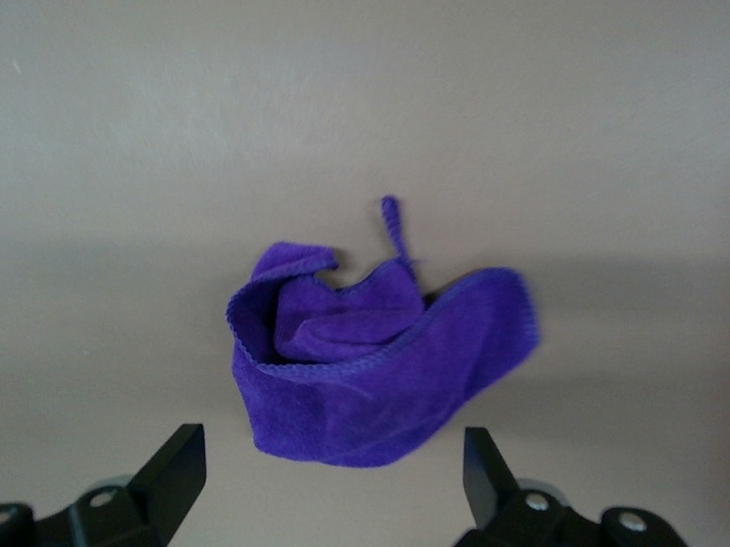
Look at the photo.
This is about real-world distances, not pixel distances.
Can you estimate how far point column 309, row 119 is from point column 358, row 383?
14.4 cm.
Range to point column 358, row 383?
20.9 cm.
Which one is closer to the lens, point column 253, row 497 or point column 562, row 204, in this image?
Point column 562, row 204.
